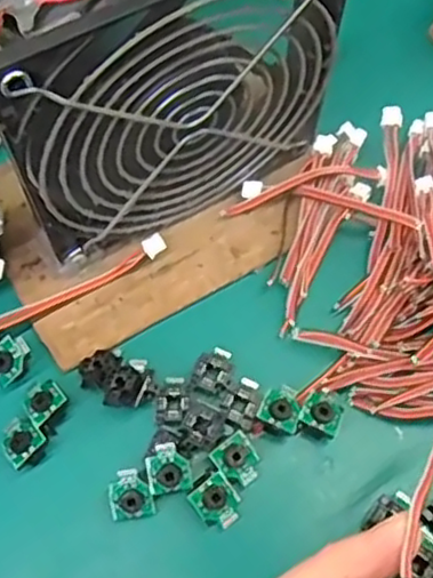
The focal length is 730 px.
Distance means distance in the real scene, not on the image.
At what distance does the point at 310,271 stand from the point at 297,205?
0.03 metres

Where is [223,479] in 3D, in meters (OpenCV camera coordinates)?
(0.002, 0.067, 0.258)

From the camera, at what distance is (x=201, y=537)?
25.5cm

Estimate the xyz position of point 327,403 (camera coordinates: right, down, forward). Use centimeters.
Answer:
(4.1, 4.2, 27.0)

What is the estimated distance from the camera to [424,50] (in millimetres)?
347

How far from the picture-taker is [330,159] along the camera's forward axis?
0.31 meters

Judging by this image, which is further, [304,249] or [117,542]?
[304,249]

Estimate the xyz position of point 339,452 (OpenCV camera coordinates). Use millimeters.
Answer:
(46, 61, 271)

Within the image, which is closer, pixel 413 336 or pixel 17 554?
pixel 17 554

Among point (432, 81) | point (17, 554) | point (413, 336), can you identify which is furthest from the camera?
point (432, 81)

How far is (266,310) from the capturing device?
29.2 centimetres

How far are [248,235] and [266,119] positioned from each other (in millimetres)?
51

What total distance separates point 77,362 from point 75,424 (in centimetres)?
2.4

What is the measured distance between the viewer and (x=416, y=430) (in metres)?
0.27

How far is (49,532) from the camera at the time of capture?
0.837 feet

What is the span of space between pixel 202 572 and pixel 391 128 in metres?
0.19

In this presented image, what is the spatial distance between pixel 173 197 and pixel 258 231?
41 millimetres

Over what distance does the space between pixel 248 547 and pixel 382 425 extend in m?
0.07

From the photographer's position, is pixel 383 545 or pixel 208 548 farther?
pixel 208 548

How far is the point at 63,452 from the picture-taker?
0.873 ft

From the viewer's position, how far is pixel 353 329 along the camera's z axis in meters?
0.28

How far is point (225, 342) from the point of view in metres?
0.28

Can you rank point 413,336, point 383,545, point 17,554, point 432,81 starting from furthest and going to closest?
point 432,81 > point 413,336 > point 17,554 > point 383,545
